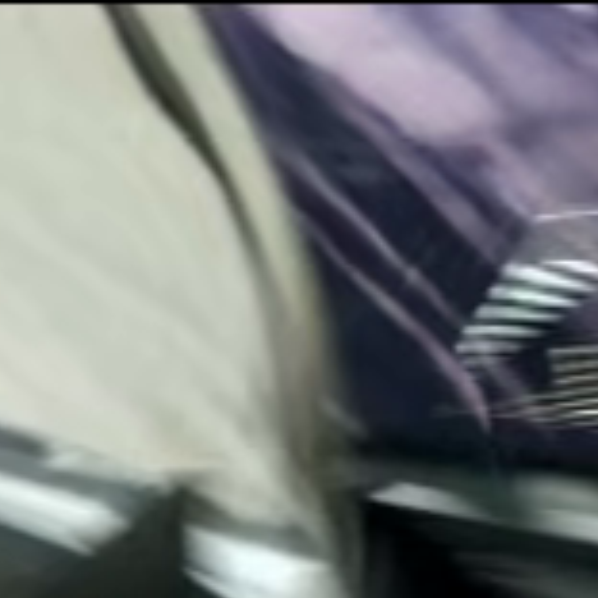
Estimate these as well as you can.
1. How far apart, point to point, are point x=166, y=588 and point x=366, y=580 in centimeters? Number only.
3.5
2. How much distance separates the camera from point x=128, y=596 in centimeters? Number only.
11.0
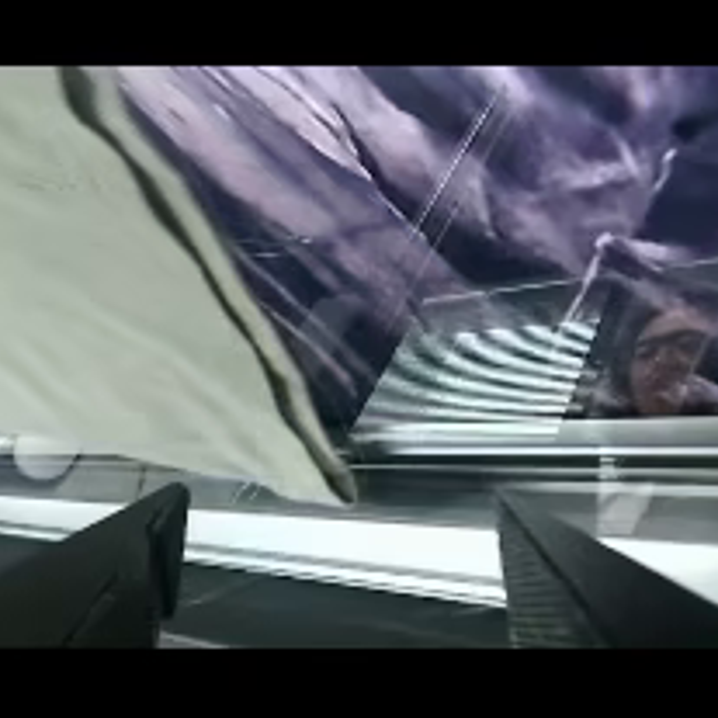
3. How far apart, point to point, are point x=487, y=556 and point x=157, y=248 in centimeters? Number only.
14.4
4. How much distance separates the camera from point x=515, y=476 in centimeters? Number only.
23.3
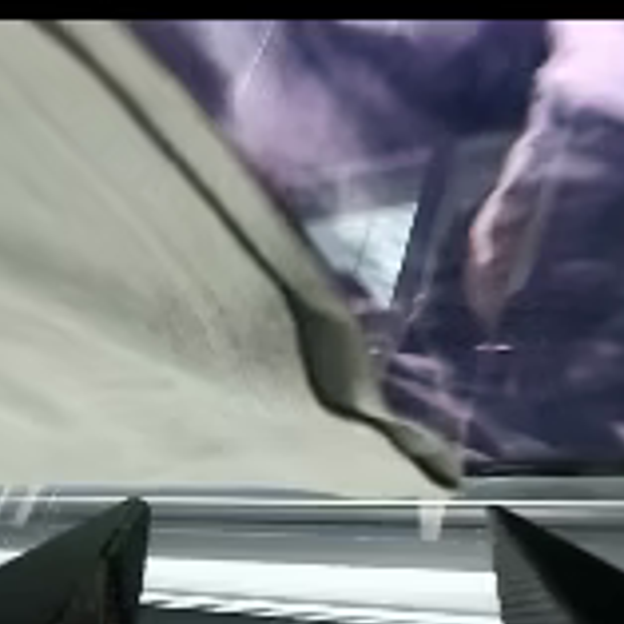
5. How far apart, point to point, are point x=37, y=168 and point x=494, y=53 in centimeters? Number only.
9.5
6. How much distance separates the camera from point x=606, y=570 in centimeters? Number only.
13.2
